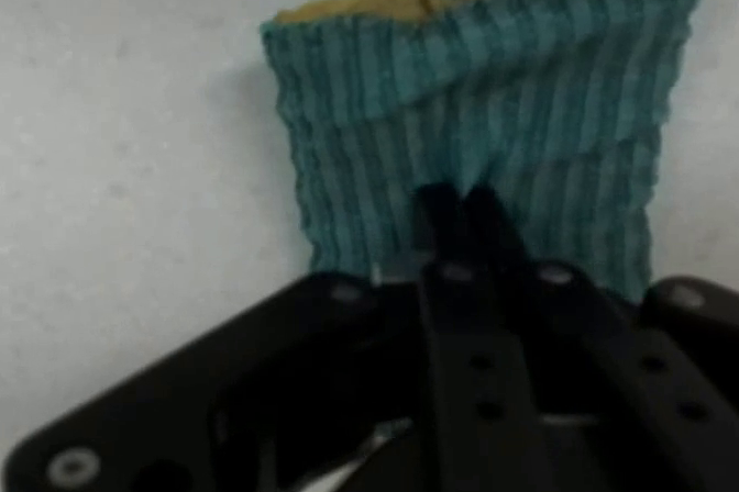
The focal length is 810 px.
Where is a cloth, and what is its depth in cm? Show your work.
Pixel: (471, 84)
Endpoints: (279, 90), (662, 122)
Span in the image = sqrt((662 - 279)**2 + (122 - 90)**2) = 384 px
Physical span ~ 7.7 cm
Depth = focal length * physical span / span in the image = 810 * 7.7 / 384 = 16.2 cm
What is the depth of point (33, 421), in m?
0.21
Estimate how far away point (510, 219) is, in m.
0.16
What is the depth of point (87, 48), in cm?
17.5
